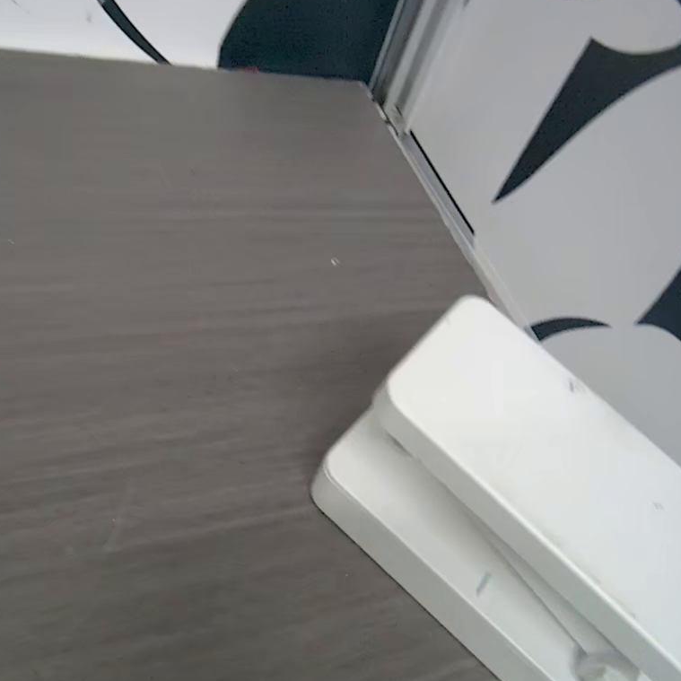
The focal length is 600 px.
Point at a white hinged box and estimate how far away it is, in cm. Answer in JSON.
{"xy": [559, 506], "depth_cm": 19.0}
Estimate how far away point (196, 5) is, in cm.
43.9
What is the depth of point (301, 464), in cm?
26.7
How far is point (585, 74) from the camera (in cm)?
36.8
